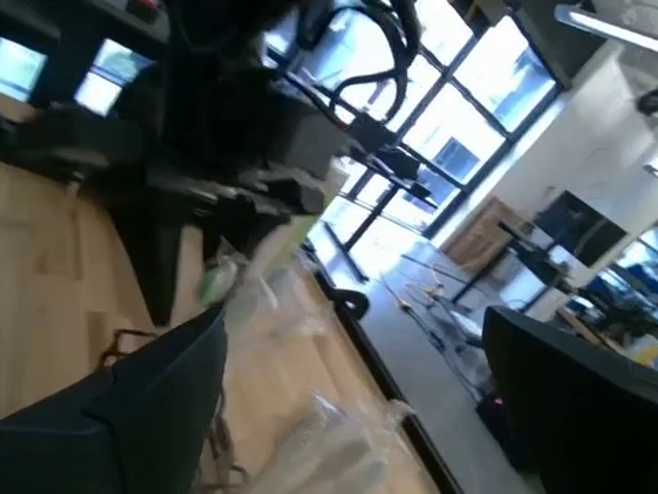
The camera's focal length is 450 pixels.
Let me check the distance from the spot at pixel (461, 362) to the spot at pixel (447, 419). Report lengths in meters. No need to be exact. about 0.84 m
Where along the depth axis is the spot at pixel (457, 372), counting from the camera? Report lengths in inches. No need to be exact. about 126 in
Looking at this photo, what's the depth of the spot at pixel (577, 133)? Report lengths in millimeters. about 4723 mm
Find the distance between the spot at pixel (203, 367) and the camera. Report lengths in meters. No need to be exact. about 0.09 m
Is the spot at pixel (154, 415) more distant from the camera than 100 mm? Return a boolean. false
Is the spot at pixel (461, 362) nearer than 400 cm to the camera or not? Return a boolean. true
